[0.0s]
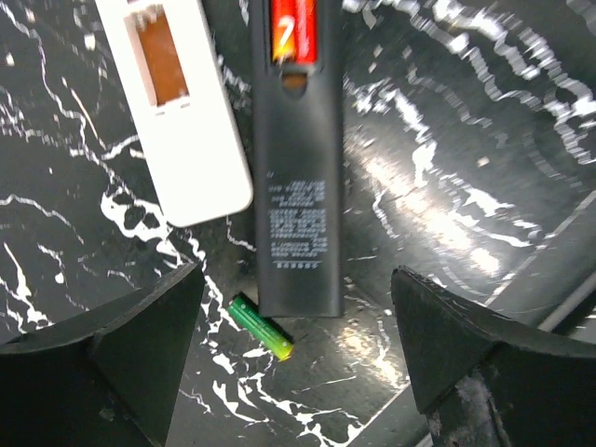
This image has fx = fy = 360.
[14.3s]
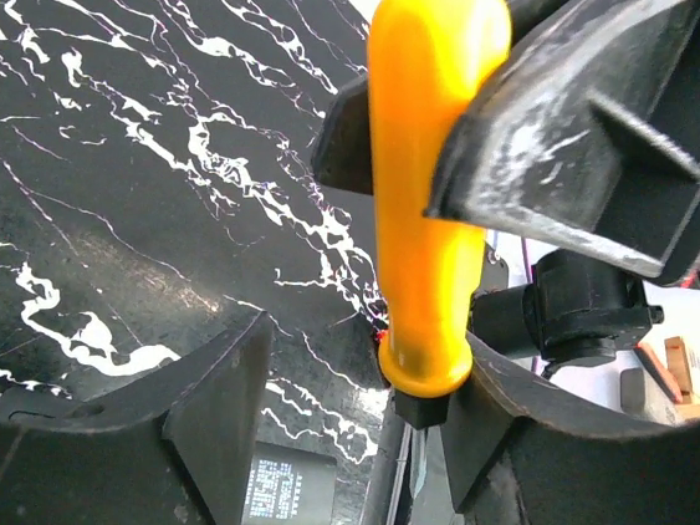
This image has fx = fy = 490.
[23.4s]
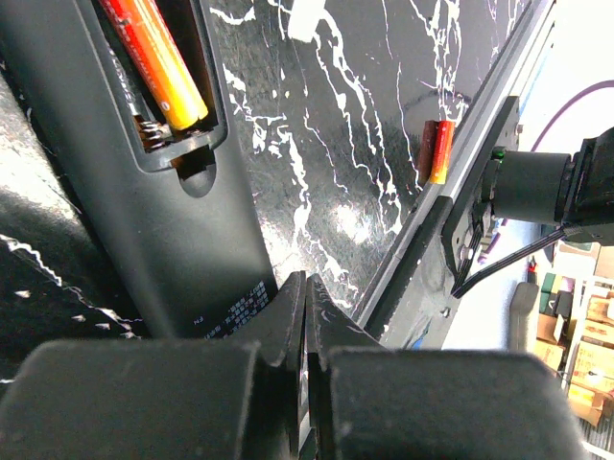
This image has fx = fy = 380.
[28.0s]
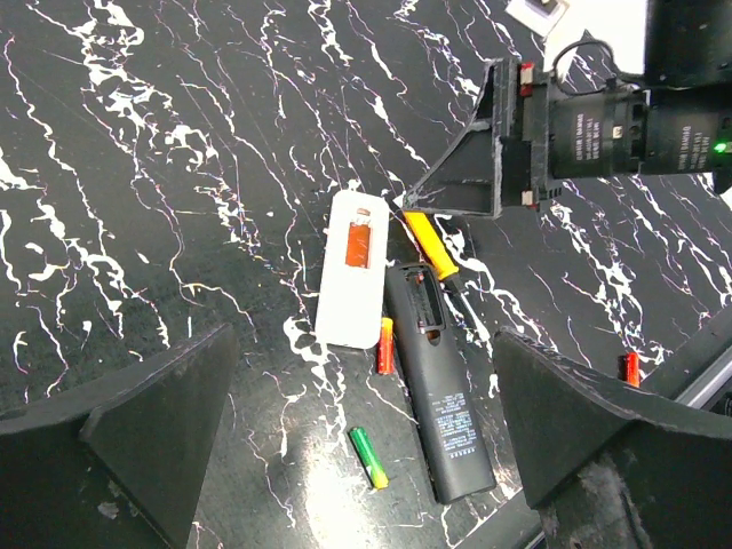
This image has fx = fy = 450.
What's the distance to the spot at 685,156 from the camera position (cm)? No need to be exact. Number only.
27
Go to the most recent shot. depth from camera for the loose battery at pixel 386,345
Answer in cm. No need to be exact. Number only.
35
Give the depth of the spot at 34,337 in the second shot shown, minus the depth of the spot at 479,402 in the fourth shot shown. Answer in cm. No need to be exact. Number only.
-14
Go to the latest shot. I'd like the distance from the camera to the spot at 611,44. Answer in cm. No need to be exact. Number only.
62
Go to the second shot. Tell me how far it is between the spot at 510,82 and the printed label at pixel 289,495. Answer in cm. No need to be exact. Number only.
26
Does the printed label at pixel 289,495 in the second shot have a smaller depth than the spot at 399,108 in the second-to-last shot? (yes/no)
No
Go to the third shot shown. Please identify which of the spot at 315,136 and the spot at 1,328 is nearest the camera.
spot at 1,328
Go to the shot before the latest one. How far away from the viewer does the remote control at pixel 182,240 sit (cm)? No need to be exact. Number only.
10
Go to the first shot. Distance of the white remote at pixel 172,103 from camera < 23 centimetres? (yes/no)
Yes
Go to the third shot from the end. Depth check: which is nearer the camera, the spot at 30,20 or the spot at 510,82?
spot at 510,82
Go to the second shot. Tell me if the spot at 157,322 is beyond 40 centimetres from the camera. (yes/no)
No
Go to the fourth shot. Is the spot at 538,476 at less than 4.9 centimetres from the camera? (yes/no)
No
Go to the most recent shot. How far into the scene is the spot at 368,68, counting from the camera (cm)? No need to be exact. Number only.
46
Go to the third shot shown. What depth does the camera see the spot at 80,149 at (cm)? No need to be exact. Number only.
8
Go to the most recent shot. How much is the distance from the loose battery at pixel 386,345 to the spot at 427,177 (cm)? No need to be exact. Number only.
13
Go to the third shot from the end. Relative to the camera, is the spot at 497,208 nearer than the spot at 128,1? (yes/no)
Yes
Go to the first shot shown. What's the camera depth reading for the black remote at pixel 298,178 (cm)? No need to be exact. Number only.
18
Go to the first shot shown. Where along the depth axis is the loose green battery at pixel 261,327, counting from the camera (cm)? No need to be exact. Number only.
20
